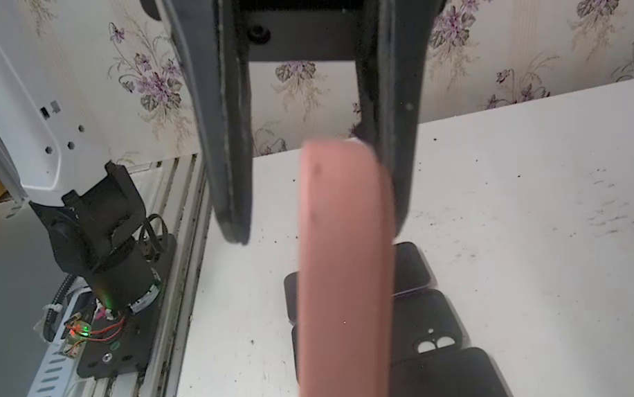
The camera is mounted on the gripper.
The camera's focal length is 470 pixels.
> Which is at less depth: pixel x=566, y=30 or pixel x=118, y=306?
Pixel x=118, y=306.
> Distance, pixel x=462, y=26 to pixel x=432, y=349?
504 mm.
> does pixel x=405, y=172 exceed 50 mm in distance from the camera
Yes.
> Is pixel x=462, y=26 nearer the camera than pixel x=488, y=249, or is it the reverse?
Pixel x=488, y=249.
